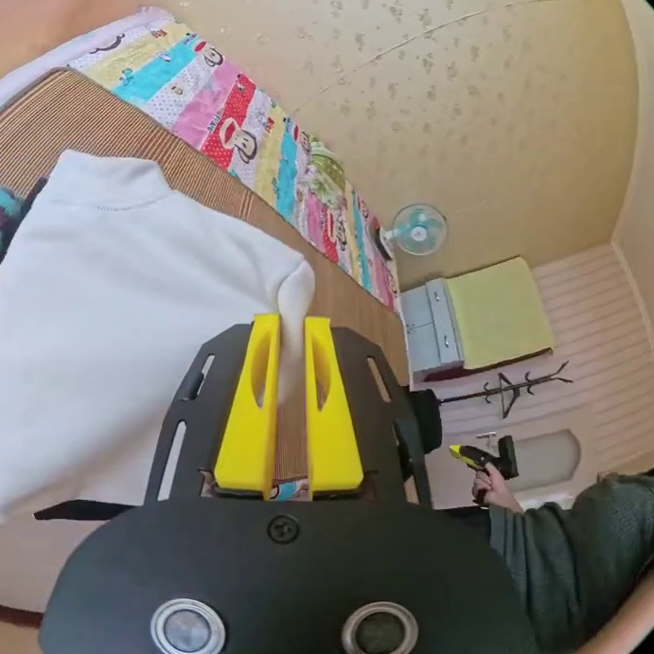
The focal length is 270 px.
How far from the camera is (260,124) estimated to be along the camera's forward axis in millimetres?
783

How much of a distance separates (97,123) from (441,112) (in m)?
1.439

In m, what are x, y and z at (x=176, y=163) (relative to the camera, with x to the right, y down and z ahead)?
(-0.315, -0.354, 0.447)

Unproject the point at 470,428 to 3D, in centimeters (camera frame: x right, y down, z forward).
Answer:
(138.7, 95.5, 226.2)

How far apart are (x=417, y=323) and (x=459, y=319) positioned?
1.276 feet

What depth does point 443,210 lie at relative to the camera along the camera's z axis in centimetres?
169.4

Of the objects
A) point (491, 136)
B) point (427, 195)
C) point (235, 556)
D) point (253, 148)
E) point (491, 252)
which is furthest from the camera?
point (491, 252)

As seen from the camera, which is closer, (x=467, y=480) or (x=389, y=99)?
(x=389, y=99)

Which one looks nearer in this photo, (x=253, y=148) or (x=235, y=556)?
(x=235, y=556)

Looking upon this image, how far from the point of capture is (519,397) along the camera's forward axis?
2.093 metres

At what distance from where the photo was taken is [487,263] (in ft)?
7.595

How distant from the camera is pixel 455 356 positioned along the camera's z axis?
2.130 meters

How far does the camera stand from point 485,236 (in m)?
1.953

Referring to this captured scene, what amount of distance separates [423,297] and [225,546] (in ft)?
8.395

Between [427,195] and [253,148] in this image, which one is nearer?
[253,148]

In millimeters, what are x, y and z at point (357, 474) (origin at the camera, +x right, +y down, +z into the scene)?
(9, 39, 64)

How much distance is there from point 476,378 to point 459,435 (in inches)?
22.43

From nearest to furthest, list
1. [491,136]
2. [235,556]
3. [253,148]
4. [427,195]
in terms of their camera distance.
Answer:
1. [235,556]
2. [253,148]
3. [491,136]
4. [427,195]

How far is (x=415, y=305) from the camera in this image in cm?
242.5

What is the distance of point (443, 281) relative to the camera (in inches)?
94.04

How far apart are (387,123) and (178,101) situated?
1029 mm

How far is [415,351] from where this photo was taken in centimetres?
231.2

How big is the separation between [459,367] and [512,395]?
0.612 metres
